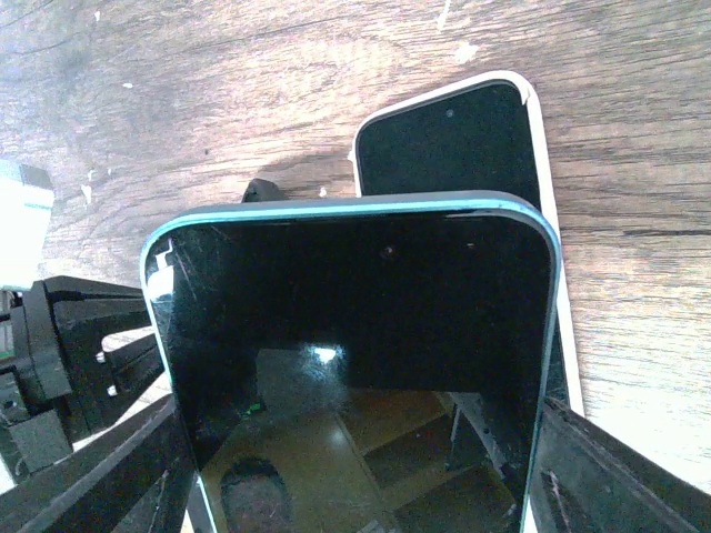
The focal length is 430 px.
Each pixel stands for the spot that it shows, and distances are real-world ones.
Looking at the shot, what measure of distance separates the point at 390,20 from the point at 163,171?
0.166 m

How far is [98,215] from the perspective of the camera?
1.022 feet

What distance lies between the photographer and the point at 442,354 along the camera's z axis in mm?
80

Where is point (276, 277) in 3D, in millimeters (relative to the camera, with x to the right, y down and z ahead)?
(-14, 2, 76)

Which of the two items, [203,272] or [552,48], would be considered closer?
[203,272]

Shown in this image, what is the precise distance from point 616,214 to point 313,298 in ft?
0.409

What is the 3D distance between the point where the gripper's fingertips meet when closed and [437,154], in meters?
0.110

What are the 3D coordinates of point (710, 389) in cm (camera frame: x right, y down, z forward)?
(11.7, 4.0, 14.0)

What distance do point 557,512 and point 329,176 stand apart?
164 mm

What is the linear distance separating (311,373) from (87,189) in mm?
309

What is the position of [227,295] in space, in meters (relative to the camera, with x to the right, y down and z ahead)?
(-0.023, 0.005, 0.079)

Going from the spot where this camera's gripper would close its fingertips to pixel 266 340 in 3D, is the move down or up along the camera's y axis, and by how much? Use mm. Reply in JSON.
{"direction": "up", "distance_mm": 21}

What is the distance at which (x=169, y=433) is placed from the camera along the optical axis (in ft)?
0.268

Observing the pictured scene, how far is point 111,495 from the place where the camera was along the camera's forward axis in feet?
0.209

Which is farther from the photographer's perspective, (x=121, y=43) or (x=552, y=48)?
(x=121, y=43)

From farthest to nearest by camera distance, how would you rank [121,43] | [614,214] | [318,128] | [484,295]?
[121,43] → [318,128] → [614,214] → [484,295]

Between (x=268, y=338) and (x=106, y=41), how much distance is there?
0.308m

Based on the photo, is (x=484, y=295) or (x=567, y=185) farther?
(x=567, y=185)

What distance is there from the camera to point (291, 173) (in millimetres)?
220

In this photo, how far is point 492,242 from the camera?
0.072 meters

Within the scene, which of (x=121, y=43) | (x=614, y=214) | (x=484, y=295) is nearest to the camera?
(x=484, y=295)

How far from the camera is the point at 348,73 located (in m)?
0.199

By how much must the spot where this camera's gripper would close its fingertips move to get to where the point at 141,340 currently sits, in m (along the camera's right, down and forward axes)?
(-0.118, 0.006, 0.143)

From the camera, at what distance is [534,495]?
0.291 feet

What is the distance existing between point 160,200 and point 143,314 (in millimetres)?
94

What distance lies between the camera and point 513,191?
15.5 cm

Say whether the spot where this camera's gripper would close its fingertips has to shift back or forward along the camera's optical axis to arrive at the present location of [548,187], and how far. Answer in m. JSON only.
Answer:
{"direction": "forward", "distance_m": 0.056}
